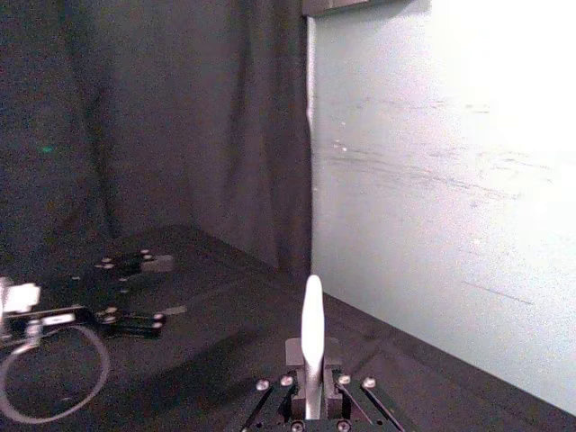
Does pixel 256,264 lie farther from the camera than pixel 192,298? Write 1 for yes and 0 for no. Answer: 1
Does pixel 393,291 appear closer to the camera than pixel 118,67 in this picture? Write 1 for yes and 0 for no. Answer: 0
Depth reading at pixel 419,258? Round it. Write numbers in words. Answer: seventy-seven centimetres
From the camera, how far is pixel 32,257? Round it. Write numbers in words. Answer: seventy-one centimetres
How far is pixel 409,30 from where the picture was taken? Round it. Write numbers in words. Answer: sixty-seven centimetres
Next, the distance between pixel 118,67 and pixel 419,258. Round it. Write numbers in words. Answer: seventy-four centimetres
